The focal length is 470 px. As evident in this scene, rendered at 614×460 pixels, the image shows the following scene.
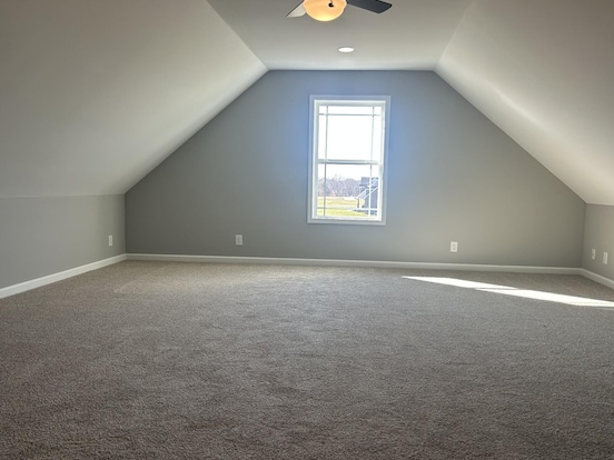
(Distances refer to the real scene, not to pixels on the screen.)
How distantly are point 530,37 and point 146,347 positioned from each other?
133 inches

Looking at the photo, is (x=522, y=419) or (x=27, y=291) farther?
(x=27, y=291)

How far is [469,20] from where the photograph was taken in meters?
3.90

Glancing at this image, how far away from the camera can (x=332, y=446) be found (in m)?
1.82

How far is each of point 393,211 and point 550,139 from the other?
1987mm

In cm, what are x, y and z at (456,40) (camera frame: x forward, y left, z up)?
(446, -142, 180)

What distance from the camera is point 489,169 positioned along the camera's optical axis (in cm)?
580

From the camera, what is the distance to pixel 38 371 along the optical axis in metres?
2.54

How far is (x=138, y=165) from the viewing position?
5779mm

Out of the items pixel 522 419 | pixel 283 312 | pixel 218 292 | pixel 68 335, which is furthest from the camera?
pixel 218 292

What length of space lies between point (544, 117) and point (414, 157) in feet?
5.79

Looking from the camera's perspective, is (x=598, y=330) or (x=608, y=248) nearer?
(x=598, y=330)

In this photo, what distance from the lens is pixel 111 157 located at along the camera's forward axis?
5096 millimetres

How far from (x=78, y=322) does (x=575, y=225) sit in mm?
5485

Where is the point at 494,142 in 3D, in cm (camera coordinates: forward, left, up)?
(578, -232, 108)

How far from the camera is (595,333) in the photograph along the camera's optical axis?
3332 millimetres

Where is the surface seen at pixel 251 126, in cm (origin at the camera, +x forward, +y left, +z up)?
(615, 71, 134)

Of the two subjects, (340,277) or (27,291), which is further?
(340,277)

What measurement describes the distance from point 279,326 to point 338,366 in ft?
2.86

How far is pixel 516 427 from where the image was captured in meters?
1.97

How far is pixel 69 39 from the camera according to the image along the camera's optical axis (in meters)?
3.07

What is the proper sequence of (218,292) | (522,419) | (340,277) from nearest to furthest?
(522,419)
(218,292)
(340,277)

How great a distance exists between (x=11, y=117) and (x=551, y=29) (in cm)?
368
